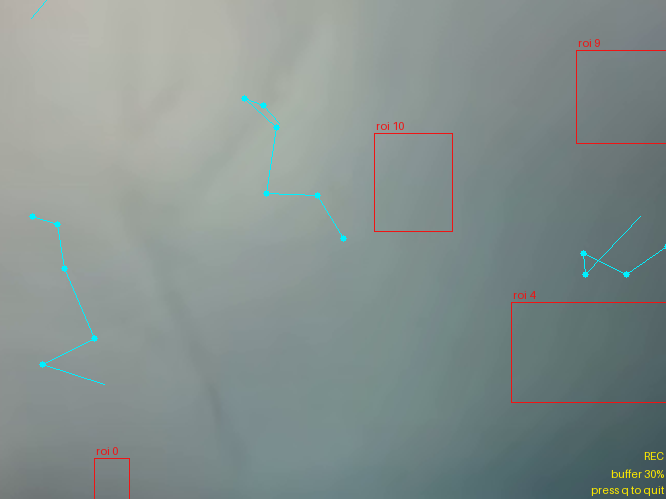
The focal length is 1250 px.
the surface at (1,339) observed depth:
128 millimeters
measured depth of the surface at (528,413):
127 millimeters
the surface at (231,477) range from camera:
129 millimeters
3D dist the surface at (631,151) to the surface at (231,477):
52 millimeters
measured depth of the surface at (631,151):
123 millimeters
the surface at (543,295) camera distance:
126 millimeters
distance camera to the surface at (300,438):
128 millimeters
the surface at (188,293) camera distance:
127 millimeters
